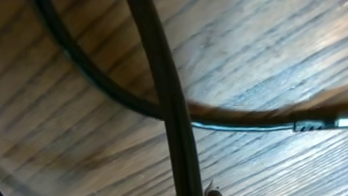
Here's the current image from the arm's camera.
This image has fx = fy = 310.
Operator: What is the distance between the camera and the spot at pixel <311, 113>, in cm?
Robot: 11.6
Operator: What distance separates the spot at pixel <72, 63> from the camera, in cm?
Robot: 10.0
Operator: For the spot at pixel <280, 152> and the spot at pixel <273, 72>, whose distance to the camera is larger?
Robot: spot at pixel <280, 152>
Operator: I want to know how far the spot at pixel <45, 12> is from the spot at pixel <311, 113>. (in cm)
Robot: 9.9
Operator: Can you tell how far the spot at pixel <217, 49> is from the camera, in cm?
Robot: 10.1
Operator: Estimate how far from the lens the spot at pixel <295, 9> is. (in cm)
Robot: 9.4
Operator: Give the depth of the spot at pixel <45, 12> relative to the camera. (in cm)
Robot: 9.2
